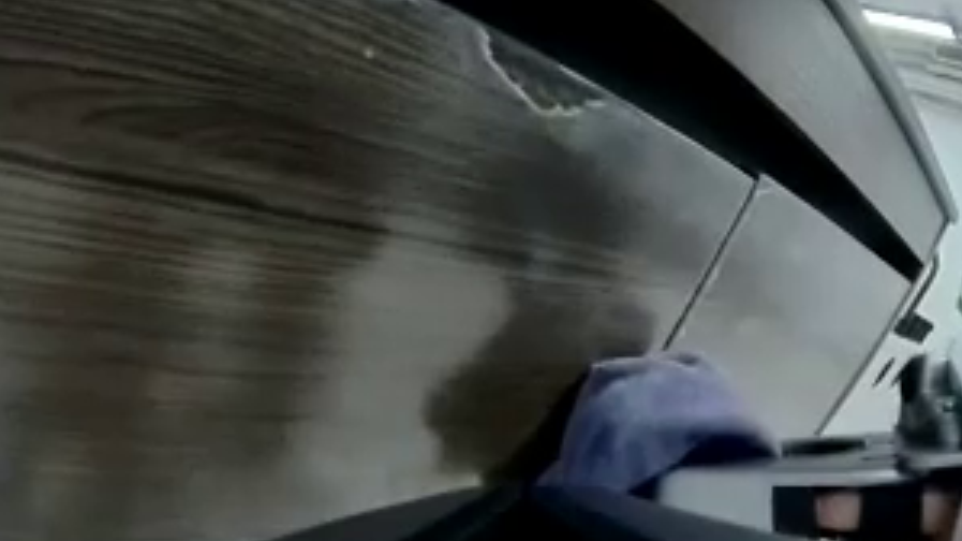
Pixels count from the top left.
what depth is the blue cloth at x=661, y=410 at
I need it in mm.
Around 170 millimeters
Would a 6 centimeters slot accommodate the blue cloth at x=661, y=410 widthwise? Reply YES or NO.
YES
